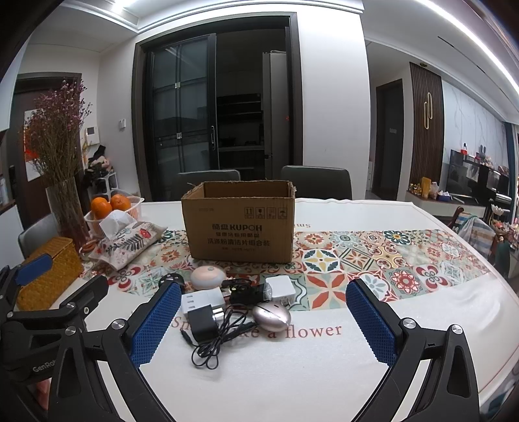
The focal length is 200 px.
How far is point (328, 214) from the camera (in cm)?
67.9
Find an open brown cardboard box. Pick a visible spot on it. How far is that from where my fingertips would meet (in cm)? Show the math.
Where the fingertips would meet: pixel (264, 278), depth: about 12.9 cm
Open brown cardboard box: pixel (239, 224), depth: about 39.1 cm
Ahead = object depth - fingertip depth = 39.1 - 12.9 = 26.2 cm
Right of the fingertips: about -4.6 cm
Down from the fingertips: about -3.5 cm
Straight-line distance = sqrt(ahead^2 + right^2 + down^2) = sqrt(26.2^2 + (-4.6)^2 + (-3.5)^2) = 26.8 cm
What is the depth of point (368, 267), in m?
0.40
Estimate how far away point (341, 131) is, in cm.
141.1
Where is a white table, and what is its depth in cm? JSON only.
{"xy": [291, 372], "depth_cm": 20.8}
